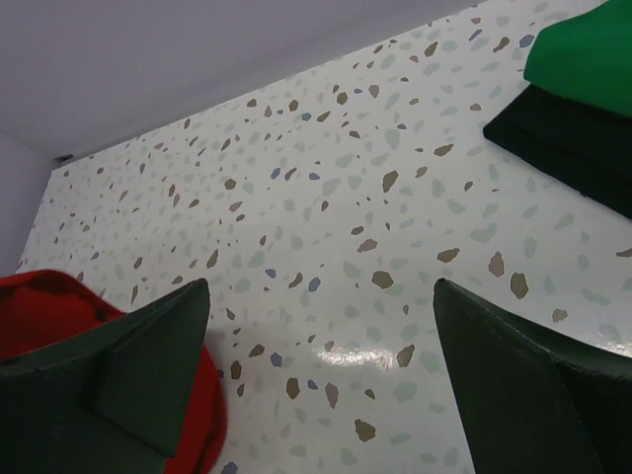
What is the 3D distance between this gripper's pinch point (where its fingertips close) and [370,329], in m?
0.206

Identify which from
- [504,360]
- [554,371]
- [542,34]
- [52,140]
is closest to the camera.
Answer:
[554,371]

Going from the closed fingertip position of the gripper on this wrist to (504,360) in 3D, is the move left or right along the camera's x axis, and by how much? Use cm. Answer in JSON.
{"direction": "right", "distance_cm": 4.4}

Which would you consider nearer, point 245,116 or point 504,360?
point 504,360

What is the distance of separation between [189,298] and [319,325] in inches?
9.85

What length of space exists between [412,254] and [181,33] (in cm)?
42.0

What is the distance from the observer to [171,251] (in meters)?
0.507

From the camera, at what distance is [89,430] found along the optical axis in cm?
7.4

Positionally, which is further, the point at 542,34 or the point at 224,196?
the point at 224,196

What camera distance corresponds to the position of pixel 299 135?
1.547ft

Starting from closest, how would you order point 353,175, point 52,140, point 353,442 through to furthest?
point 353,442 < point 353,175 < point 52,140

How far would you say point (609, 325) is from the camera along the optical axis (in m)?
0.262

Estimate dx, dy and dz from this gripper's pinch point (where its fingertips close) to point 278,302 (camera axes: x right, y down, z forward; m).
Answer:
(-0.045, 0.043, 0.249)

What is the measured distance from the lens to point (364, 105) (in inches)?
17.32

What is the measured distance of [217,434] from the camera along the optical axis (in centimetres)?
36.6

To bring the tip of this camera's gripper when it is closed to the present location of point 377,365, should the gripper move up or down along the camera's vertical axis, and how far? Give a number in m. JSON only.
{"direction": "down", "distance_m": 0.086}

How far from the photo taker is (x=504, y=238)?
31.6cm

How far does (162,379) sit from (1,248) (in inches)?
31.55

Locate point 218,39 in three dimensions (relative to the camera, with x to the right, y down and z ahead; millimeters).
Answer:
(-139, -271, 511)

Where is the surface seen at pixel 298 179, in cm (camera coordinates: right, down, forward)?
(-2.9, -7.3, 44.7)

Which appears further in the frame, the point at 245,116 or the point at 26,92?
the point at 26,92

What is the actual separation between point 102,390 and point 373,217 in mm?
322

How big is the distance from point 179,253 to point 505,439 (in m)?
0.468

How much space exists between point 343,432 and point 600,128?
29.5cm

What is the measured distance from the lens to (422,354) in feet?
1.030

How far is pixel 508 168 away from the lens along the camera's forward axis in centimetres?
33.5

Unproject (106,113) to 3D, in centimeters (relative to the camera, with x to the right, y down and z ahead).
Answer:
(-37.1, -22.1, 65.4)
